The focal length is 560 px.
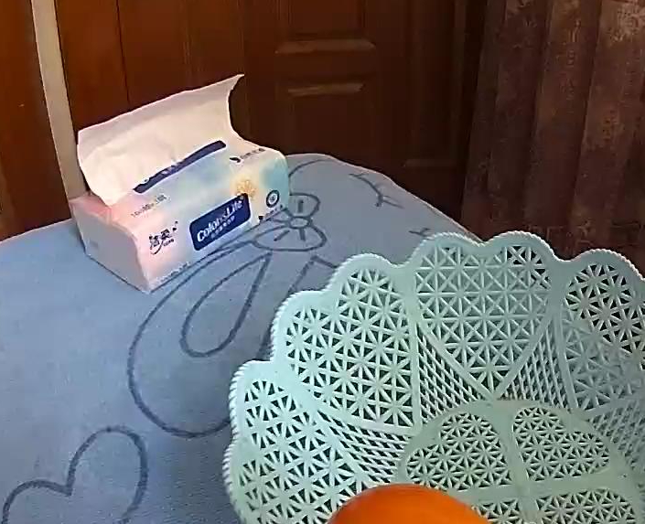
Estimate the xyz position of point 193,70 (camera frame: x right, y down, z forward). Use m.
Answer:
(-0.255, -0.377, 1.033)

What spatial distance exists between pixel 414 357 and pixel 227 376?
0.297 feet

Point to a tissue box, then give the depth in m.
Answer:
[183, 210], 0.340 m

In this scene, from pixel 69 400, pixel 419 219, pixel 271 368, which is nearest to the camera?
pixel 271 368

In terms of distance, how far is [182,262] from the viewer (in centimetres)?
34.9

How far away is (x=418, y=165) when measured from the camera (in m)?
1.174

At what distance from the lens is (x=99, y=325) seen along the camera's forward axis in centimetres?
31.3

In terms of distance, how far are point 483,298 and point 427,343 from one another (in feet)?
0.115

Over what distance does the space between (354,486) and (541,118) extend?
68.9cm

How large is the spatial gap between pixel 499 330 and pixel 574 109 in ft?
1.898

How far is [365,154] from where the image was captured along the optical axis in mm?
1152

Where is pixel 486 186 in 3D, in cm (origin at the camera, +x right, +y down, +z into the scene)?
(28.0, -14.0, 95.7)

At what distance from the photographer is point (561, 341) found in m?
0.247

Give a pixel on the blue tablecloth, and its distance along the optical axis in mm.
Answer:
(9, 434), 244 mm

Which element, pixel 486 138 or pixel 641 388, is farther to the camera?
pixel 486 138

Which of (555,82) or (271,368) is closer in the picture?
(271,368)

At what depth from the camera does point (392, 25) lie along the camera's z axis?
1030mm

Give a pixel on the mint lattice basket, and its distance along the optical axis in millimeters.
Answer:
(604, 379), 233 millimeters

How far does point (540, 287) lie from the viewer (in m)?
0.255

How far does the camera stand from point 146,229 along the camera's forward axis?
32.2cm
